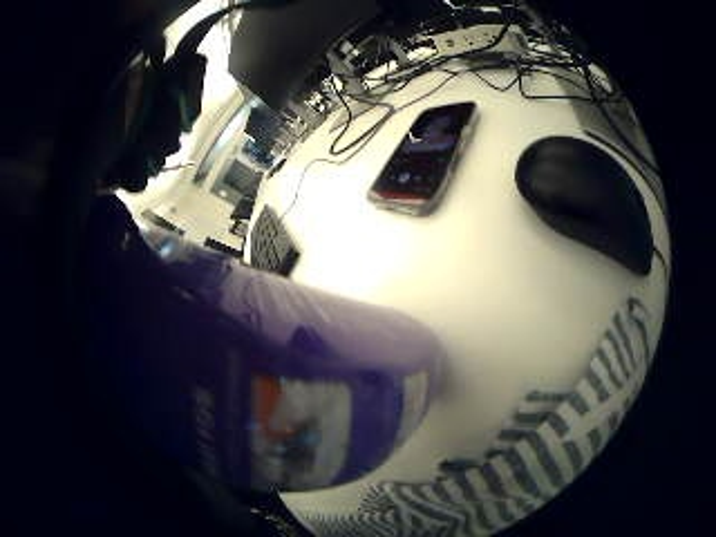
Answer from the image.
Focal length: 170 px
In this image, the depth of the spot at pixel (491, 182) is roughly 129 mm.
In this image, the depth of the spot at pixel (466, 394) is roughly 84 mm.
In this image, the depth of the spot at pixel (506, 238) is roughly 106 mm.
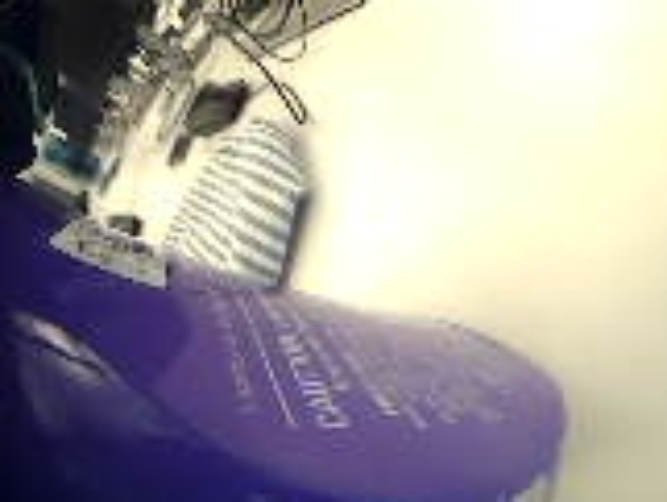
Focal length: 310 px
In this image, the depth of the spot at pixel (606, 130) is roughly 82 mm.
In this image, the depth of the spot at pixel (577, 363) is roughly 86 mm.
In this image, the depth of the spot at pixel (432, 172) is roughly 146 mm.
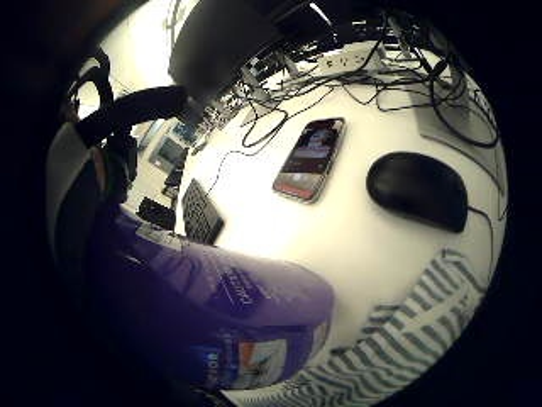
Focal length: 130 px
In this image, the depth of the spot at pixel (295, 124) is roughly 354 mm.
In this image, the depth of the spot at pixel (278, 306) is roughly 73 mm.
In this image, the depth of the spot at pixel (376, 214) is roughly 132 mm.
